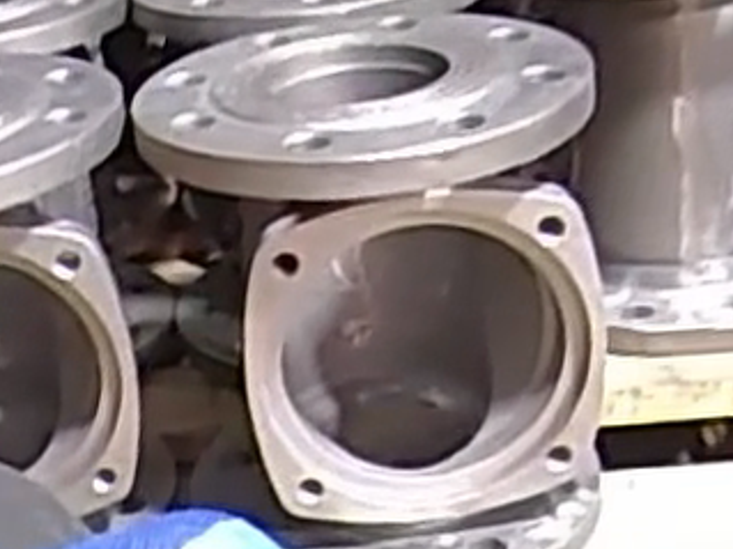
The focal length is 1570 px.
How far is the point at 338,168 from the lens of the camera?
0.60 m

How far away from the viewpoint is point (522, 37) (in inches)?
27.68

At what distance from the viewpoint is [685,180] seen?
88.9 centimetres

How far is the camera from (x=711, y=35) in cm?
84.1

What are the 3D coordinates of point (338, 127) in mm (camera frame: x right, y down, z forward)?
(-12, -58, 631)

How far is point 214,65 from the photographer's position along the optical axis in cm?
72.0

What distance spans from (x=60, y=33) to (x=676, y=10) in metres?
0.32

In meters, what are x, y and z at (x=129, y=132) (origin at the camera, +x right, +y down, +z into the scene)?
(-0.101, -0.061, 0.665)

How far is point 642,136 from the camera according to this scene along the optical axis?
884 millimetres

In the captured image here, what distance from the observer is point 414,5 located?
773 mm

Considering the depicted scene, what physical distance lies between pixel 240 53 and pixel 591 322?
7.98 inches

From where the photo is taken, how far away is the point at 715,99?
0.86 m

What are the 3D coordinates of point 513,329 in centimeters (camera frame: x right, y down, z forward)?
(6.9, 2.7, 77.2)

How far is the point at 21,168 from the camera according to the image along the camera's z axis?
63.2cm
